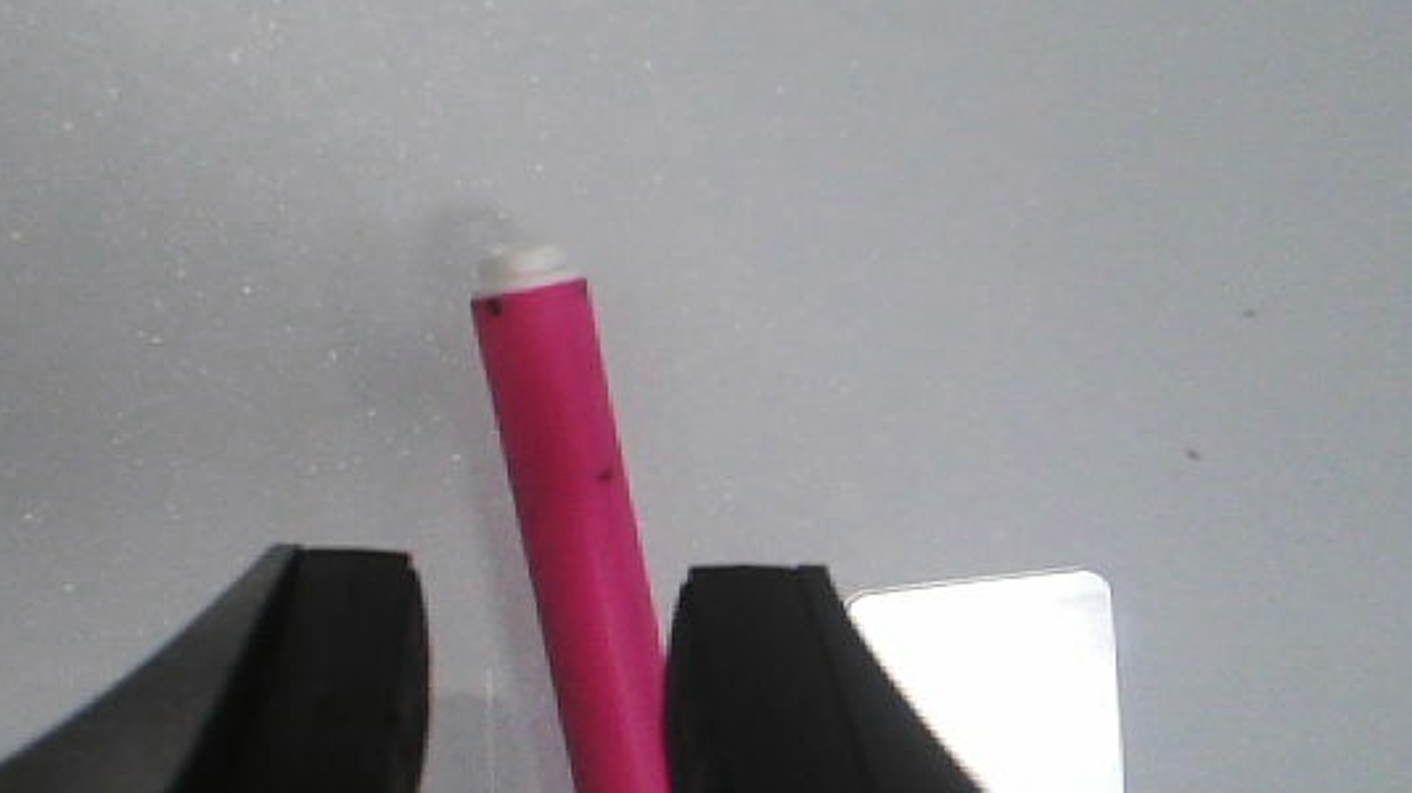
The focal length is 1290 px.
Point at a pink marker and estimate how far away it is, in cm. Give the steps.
Pixel: (532, 313)
Edge pixels: (542, 622), (651, 599)
Apparent span = sqrt((651 - 542)^2 + (622 - 599)^2) = 111 px
True span: about 1.5 cm
Distance from the camera = focal length * true span / apparent span = 1290 * 1.5 / 111 = 17.4 cm
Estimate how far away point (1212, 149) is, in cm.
18.8
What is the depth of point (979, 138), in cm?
18.5
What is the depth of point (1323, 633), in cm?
19.2
